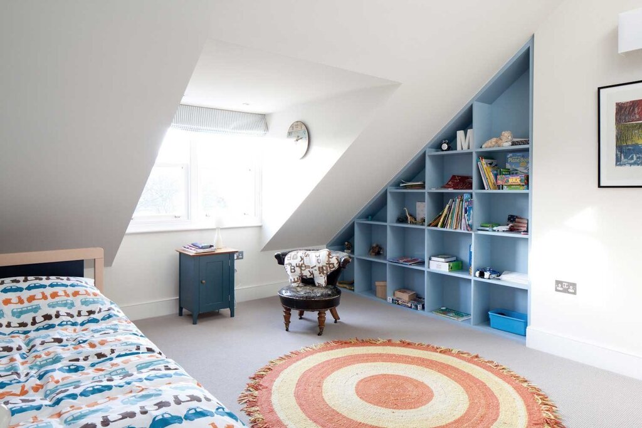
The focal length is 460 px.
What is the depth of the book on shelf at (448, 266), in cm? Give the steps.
Edge pixels: (429, 266), (462, 266)
Physical size ≈ 32.0 cm
Apparent size = 462 - 429 = 33 px
Depth = focal length · physical size / apparent size = 460 · 32.0 / 33 = 446.1 cm
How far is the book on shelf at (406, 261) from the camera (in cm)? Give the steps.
Edge pixels: (389, 259), (424, 262)
Physical size ≈ 35.9 cm
Apparent size = √((424 - 389)² + (262 - 259)²) = 35 px
Depth = focal length · physical size / apparent size = 460 · 35.9 / 35 = 471.8 cm
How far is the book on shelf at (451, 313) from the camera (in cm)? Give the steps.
Edge pixels: (435, 309), (469, 319)
Physical size ≈ 33.2 cm
Apparent size = √((469 - 435)² + (319 - 309)²) = 35 px
Depth = focal length · physical size / apparent size = 460 · 33.2 / 35 = 436.3 cm
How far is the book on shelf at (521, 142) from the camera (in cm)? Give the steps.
Edge pixels: (511, 141), (529, 141)
Physical size ≈ 14.6 cm
Apparent size = 529 - 511 = 18 px
Depth = focal length · physical size / apparent size = 460 · 14.6 / 18 = 373.1 cm
